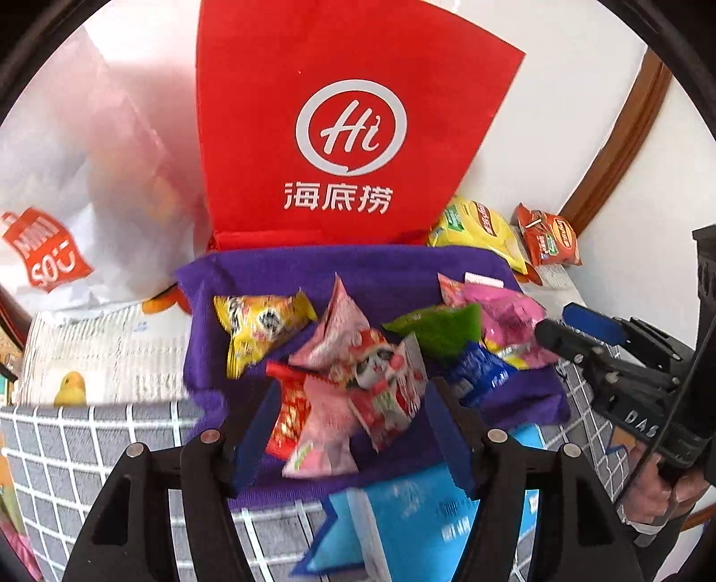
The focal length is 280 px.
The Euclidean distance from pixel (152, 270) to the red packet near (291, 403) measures 6.7 inches.
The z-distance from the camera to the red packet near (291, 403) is 7.1 inches.
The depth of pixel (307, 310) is 8.4 inches.
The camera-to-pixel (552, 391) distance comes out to 8.9 inches.
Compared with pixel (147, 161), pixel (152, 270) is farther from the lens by 2.0 inches.
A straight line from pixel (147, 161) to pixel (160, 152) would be 1.0 inches long.
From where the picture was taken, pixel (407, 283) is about 11.6 inches away.
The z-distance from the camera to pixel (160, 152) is 6.5 inches.
